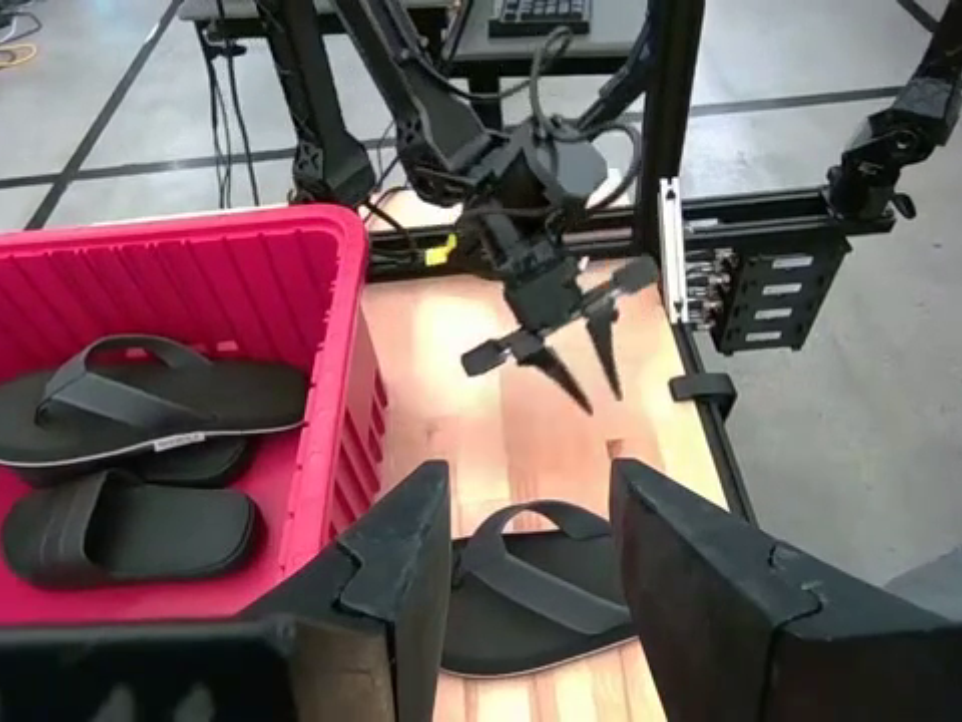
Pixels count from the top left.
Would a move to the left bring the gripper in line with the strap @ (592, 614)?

No.

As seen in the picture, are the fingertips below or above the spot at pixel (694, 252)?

Below.

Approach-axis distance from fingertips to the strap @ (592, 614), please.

291 millimeters.

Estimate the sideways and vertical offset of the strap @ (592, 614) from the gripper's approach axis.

79 millimeters to the right and 280 millimeters down.

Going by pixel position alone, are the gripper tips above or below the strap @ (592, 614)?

Above.

